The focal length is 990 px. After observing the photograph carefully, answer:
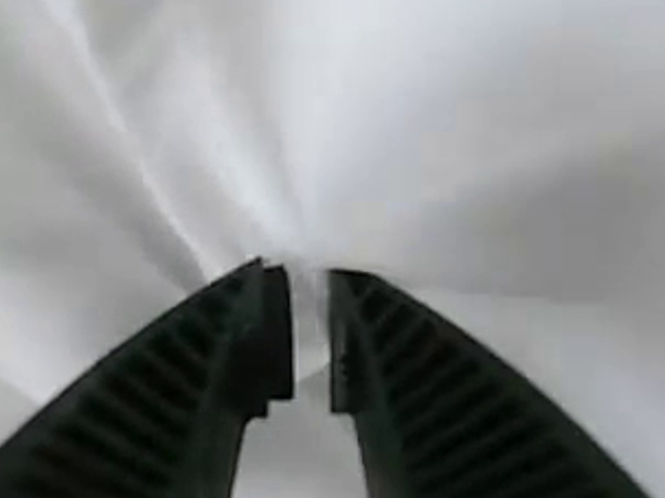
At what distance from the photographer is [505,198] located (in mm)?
131

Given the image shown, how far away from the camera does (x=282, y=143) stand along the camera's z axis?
0.431 ft

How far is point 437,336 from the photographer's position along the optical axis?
0.375 feet

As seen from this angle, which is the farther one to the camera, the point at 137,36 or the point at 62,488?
the point at 137,36

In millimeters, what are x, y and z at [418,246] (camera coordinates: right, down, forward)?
(12, 0, 134)

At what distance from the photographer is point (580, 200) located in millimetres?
130

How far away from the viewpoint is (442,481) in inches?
3.84

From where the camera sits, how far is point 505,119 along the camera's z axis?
12.6 cm

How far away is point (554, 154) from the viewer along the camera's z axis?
0.127m

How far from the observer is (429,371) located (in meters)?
0.110

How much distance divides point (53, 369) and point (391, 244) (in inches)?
2.03

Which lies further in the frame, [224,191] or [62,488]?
[224,191]

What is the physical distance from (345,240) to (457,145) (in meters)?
0.020

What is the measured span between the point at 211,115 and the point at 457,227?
3.6 centimetres

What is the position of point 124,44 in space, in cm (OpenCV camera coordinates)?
(-2.7, -2.6, 12.7)

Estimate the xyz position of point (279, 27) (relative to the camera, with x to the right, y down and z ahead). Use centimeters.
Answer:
(-0.7, -2.8, 12.5)

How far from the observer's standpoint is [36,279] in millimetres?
141

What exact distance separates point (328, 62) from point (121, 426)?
5.2 centimetres

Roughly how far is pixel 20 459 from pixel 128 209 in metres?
0.047

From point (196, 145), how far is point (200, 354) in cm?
3.2

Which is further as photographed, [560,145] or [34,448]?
[560,145]
